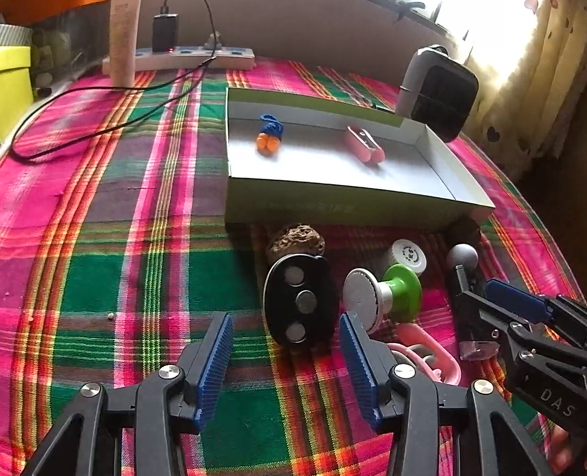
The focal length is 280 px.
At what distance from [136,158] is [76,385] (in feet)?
0.564

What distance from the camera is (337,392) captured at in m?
0.117

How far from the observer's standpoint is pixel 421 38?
0.535 metres

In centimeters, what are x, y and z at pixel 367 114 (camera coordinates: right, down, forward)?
(8.3, -13.7, 27.7)

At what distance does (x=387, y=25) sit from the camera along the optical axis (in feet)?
1.655

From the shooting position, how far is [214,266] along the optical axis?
14.7 centimetres

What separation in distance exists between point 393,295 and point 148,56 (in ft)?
1.510

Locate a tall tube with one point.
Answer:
(123, 33)

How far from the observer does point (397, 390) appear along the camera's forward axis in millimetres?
69

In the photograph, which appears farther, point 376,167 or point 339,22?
point 339,22

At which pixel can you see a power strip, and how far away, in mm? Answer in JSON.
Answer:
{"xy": [195, 57], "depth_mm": 346}

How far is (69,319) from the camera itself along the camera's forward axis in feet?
0.339

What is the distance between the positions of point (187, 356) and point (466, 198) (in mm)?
285

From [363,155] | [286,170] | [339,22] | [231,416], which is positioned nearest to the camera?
[231,416]

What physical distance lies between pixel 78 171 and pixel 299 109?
0.216 metres

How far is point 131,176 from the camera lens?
176 mm

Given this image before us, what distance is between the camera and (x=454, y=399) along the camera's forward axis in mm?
63

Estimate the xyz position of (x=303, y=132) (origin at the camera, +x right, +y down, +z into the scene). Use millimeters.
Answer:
(10, -107, 265)

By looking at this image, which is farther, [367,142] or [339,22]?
[339,22]

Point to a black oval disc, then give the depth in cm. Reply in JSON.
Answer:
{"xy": [301, 306], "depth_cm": 11.6}
